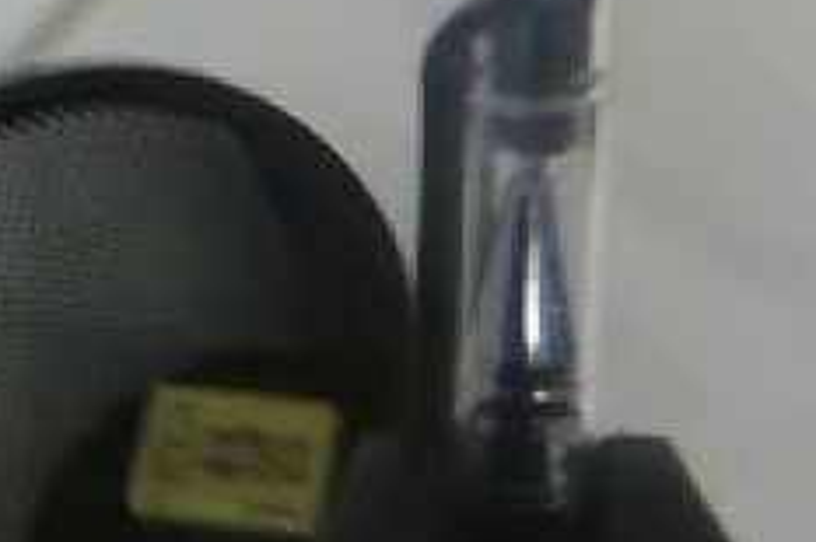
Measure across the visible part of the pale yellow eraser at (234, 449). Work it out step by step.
Physical size: about 2.3 cm
Opposite edges: (224, 528), (243, 390)
Size in pixels = sqrt((243 - 224)^2 + (528 - 390)^2) = 139 px
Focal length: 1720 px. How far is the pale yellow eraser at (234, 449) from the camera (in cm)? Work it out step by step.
Depth = focal length * physical size / size in pixels = 1720 * 2.3 / 139 = 28.5 cm
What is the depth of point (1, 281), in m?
0.235
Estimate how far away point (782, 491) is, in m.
0.287
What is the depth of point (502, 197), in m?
0.113
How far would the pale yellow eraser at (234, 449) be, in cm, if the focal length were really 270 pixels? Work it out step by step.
Depth = focal length * physical size / size in pixels = 270 * 2.3 / 139 = 4.5 cm
